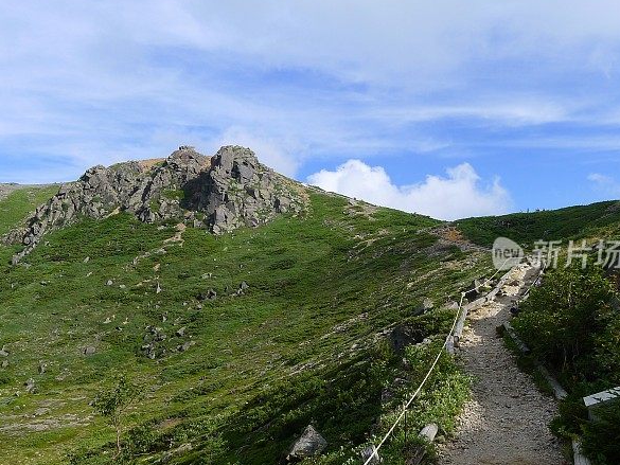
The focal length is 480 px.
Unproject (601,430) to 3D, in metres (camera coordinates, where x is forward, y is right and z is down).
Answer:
(11.91, 7.22, 4.93)

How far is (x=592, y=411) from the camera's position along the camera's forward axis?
1273cm

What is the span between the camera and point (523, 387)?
62.7 ft

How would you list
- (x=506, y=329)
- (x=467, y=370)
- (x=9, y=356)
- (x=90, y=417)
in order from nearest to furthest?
(x=467, y=370)
(x=506, y=329)
(x=90, y=417)
(x=9, y=356)

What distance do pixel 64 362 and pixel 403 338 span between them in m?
59.8

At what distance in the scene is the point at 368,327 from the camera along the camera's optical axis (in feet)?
150

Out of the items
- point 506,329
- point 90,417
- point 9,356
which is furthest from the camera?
point 9,356

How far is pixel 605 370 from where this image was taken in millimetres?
16781

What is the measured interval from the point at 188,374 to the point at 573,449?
181 feet

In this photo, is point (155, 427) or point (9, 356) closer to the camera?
point (155, 427)

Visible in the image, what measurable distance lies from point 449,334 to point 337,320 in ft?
111

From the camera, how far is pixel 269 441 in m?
25.8

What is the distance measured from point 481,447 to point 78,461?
33.8 metres

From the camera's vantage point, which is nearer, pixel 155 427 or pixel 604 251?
pixel 604 251

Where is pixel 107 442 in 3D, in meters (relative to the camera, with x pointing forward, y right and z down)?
(41.99, -17.99, 18.70)

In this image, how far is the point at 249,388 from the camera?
4589 cm

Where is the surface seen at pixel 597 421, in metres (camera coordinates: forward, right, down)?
(12.29, 7.34, 4.84)

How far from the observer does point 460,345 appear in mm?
25561

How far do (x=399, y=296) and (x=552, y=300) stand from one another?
119 feet

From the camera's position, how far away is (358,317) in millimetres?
54583

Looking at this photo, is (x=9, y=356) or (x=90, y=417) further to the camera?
(x=9, y=356)

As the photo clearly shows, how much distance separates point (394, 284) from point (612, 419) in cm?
5301

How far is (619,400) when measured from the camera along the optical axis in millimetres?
10709
